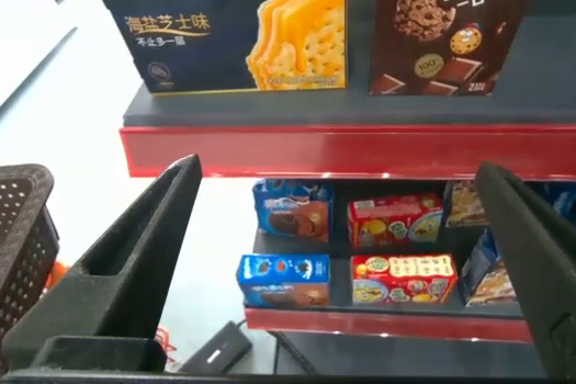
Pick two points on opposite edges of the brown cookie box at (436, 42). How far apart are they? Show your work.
Physical size ≈ 8.3 cm
Edges: (372, 42), (511, 42)
Size in the image = 511 − 372 = 139 px
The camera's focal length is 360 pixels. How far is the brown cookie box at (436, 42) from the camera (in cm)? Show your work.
Depth = focal length × physical size ÷ size in the image = 360 × 8.3 ÷ 139 = 21.5 cm
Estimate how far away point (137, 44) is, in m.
0.25
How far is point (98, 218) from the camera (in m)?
1.25
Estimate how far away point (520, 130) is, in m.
0.23
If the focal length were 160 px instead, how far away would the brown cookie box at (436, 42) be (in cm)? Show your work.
Depth = focal length × physical size ÷ size in the image = 160 × 8.3 ÷ 139 = 9.6 cm
